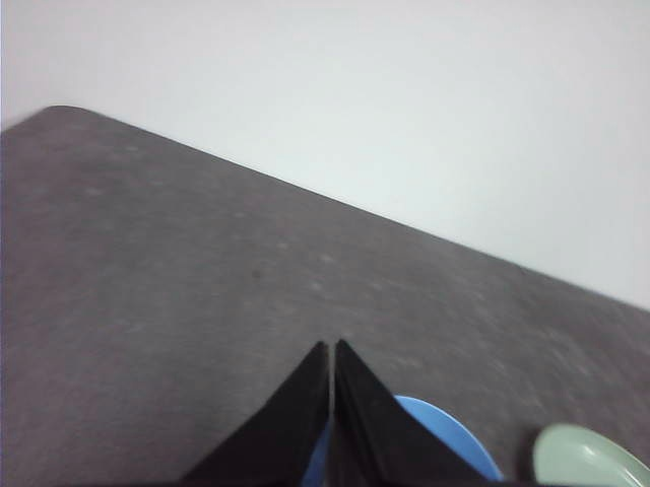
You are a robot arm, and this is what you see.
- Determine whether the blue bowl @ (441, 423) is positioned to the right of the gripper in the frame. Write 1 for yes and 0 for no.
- 1
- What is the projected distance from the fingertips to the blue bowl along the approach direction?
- 0.218 m.
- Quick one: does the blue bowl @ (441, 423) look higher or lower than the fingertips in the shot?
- Lower.
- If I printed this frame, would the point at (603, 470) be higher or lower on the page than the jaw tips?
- Lower.
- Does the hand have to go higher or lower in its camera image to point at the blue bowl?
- Down.
